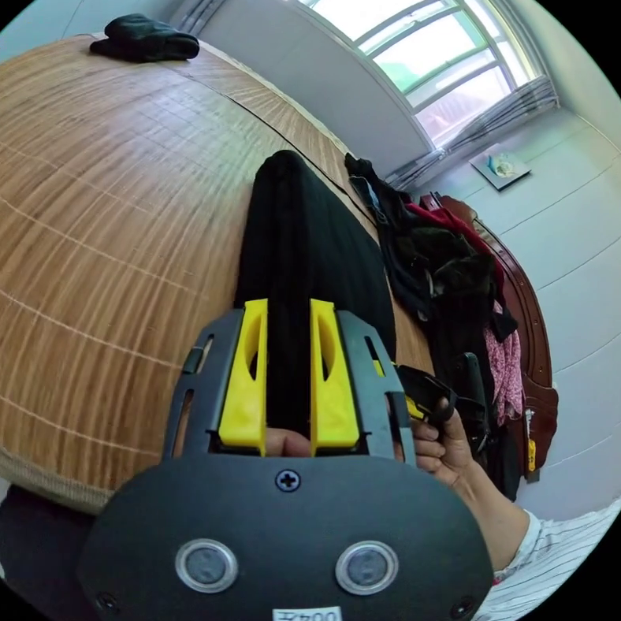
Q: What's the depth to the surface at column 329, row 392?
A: 7.6 centimeters.
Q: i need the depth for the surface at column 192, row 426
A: 5.9 centimeters.
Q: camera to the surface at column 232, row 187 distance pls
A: 28.1 centimeters.
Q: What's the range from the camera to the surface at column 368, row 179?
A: 83.0 centimeters.
